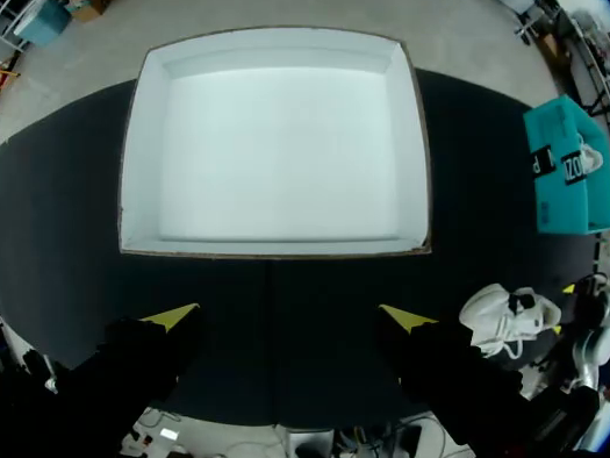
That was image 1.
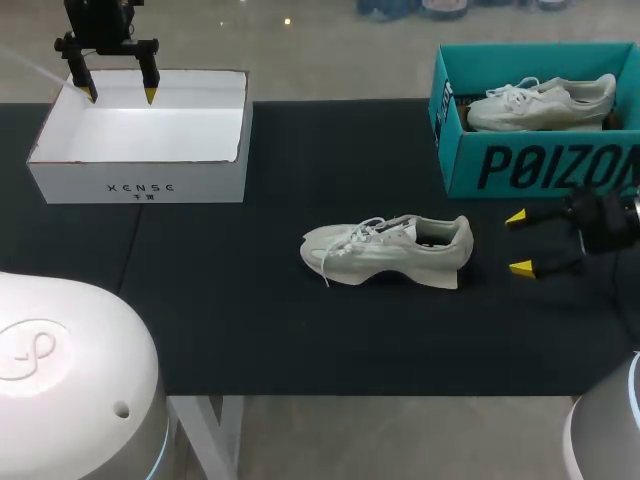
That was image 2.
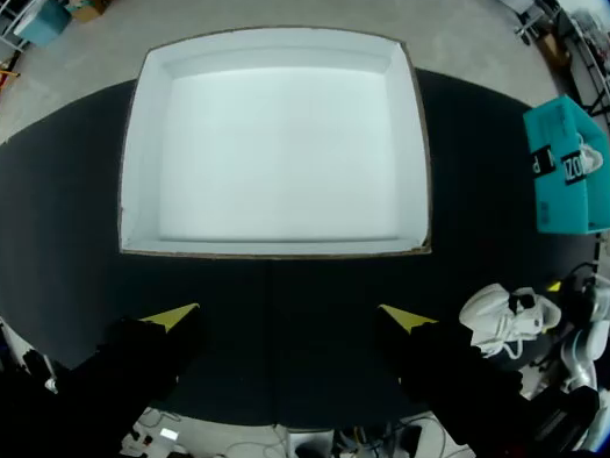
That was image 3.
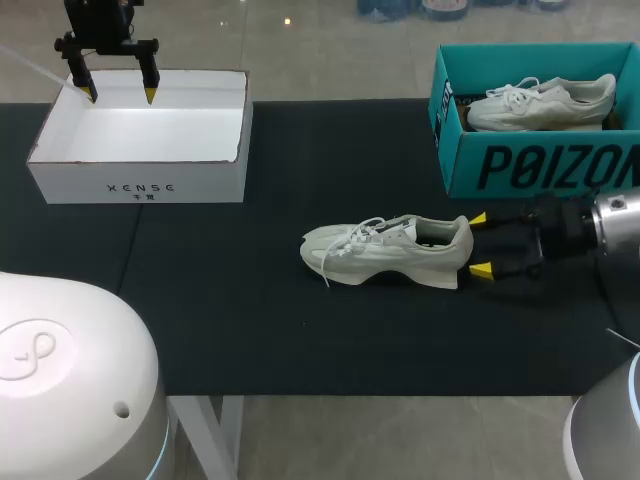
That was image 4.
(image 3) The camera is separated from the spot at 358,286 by 36.0 cm.
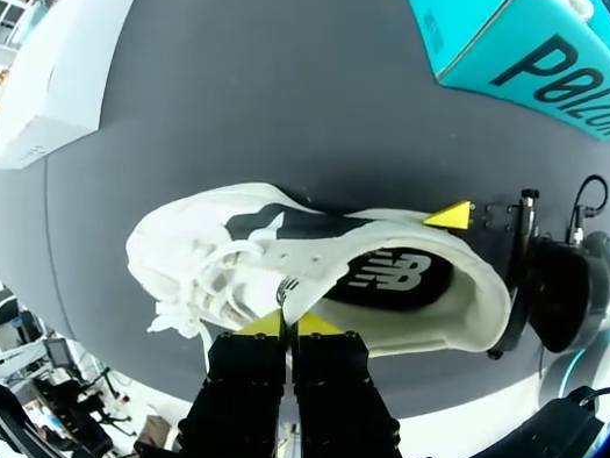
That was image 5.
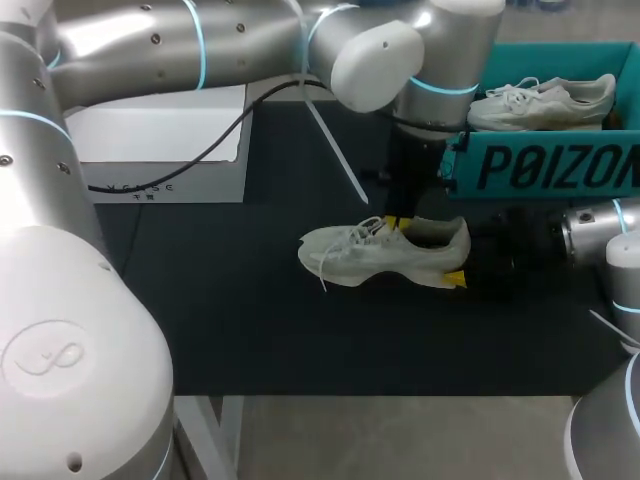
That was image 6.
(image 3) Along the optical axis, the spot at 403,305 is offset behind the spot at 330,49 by 7.6 cm.
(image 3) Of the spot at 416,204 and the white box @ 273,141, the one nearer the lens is the spot at 416,204.
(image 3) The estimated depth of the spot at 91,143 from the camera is 32.7 cm.
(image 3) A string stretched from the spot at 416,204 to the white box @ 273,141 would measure 21.9 cm.
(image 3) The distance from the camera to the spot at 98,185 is 33.2 cm.
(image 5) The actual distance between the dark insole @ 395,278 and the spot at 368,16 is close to 25.2 cm.
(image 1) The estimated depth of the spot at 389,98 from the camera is 34.1 cm.
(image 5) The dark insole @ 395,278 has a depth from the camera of 17.6 cm.
